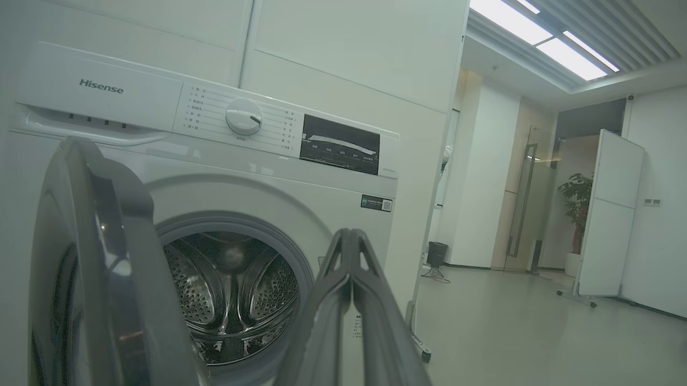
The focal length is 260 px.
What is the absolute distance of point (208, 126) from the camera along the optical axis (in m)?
0.412

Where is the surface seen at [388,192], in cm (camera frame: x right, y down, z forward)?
(9.1, -2.4, 50.9)

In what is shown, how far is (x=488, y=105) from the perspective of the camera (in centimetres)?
321.8

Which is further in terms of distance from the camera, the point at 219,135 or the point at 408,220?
the point at 408,220

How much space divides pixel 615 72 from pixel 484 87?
4.599 feet

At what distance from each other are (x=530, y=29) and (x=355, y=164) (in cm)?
330.3

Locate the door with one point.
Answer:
[101,278]

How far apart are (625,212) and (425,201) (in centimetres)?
304.8

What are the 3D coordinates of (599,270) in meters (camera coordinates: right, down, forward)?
(2.717, 0.689, 2.652)

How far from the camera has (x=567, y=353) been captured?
4.650ft

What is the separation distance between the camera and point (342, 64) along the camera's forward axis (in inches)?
44.69

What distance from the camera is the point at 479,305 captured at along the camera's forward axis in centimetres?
202.0

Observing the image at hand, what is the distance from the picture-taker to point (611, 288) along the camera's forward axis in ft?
8.883

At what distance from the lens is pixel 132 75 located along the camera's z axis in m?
0.381

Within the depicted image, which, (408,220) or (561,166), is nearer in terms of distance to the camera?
(408,220)

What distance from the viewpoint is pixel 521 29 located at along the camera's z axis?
2.604 metres

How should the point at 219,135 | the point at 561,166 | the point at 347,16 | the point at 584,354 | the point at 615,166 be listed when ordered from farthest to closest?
the point at 561,166 → the point at 615,166 → the point at 584,354 → the point at 347,16 → the point at 219,135

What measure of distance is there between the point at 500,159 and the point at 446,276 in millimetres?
1727

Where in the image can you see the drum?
[231, 294]

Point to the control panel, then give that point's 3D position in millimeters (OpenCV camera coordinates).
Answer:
(241, 121), at (-159, -134, 420)
